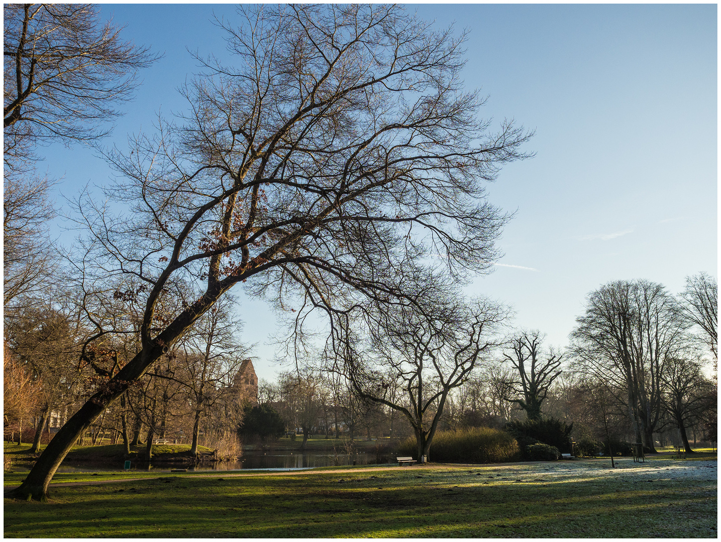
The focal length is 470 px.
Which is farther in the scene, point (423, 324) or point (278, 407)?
point (278, 407)

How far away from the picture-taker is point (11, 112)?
8188 mm

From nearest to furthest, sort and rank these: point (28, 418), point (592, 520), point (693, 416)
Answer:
point (592, 520) < point (28, 418) < point (693, 416)

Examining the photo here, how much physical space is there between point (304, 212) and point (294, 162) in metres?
1.81

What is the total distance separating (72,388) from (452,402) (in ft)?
103

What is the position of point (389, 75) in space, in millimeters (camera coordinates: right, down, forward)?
(626, -4212, 9984)

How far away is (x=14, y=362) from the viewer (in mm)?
23266

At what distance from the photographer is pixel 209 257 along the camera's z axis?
9.17 m

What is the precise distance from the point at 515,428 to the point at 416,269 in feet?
75.3

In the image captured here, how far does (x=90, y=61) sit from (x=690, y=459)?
29691mm

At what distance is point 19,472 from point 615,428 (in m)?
37.0

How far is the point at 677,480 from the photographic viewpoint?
1259 cm

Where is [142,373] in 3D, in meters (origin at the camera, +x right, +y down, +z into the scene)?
(-4.37, 2.05, 9.31)

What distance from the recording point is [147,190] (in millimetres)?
9609

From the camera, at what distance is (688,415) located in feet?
119

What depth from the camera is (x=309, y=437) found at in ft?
187

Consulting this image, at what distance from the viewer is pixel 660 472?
15195mm

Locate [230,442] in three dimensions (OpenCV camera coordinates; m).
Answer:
(-7.69, 10.21, 27.59)

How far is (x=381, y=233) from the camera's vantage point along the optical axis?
8.77m

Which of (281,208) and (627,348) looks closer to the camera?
(281,208)

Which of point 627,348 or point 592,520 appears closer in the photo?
point 592,520

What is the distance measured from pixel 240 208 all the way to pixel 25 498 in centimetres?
654

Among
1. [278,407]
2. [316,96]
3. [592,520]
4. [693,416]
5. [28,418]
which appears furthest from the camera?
[278,407]
